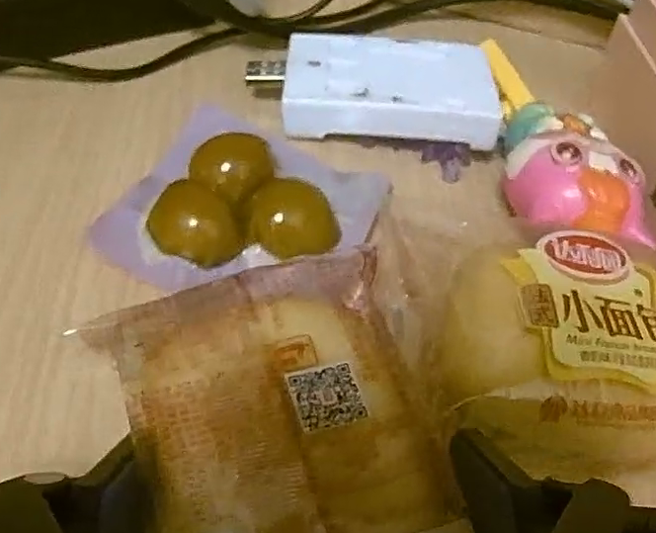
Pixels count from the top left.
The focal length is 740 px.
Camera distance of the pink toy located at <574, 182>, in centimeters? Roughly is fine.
Close to 22 cm.
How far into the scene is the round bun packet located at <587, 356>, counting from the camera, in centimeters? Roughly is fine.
17 cm or so.
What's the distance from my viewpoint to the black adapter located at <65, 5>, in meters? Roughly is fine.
The black adapter located at <65, 5> sits about 0.25 m away.
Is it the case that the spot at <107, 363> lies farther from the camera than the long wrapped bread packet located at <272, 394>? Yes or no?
Yes.
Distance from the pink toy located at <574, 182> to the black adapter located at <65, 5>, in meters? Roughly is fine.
approx 0.19 m
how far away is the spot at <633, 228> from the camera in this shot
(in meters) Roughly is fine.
0.22 m or so.
